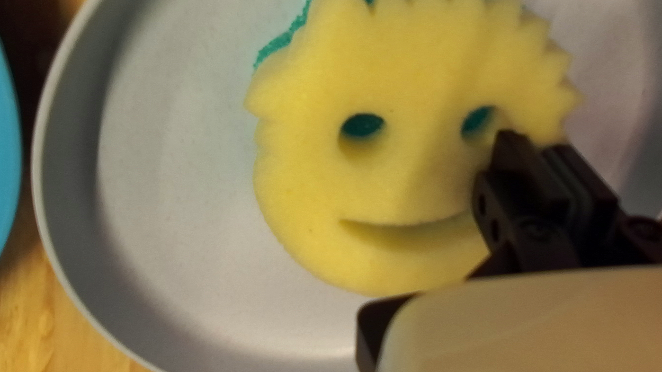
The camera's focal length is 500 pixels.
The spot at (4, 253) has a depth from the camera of 187 mm.
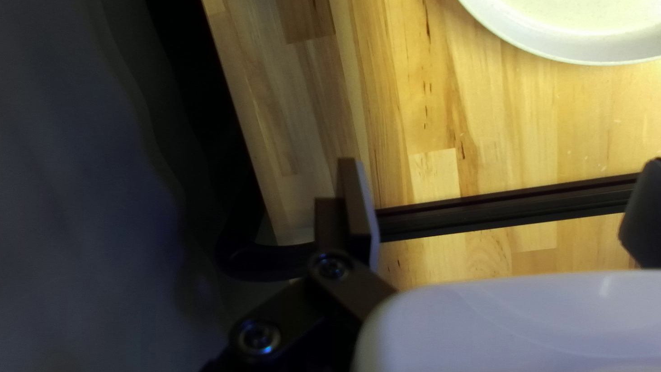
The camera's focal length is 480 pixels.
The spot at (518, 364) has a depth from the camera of 68 mm.
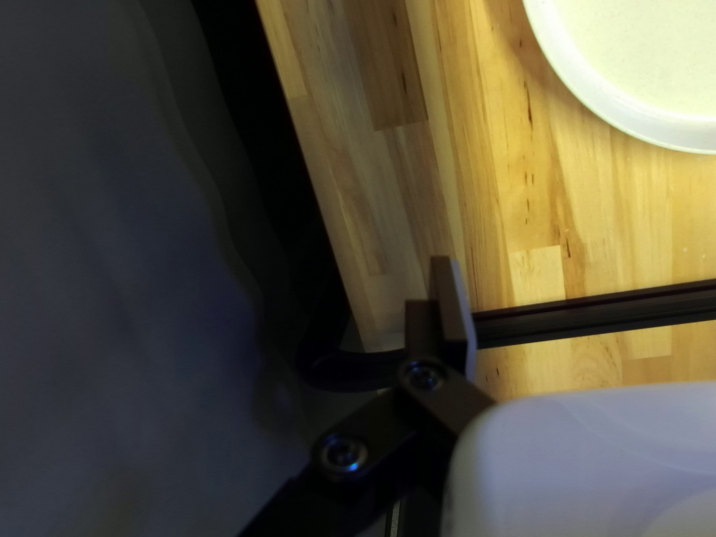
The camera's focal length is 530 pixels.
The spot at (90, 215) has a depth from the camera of 315 mm.
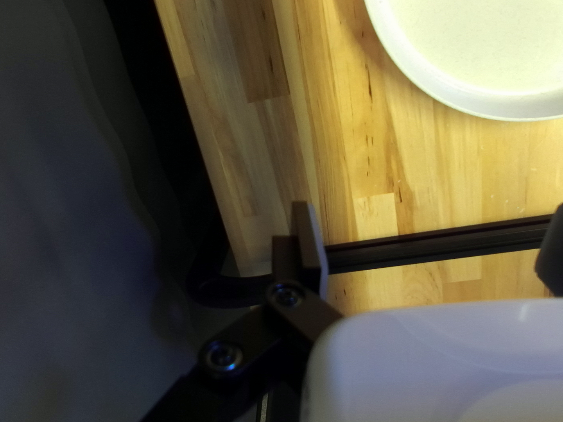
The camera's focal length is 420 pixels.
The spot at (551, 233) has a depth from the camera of 150 mm.
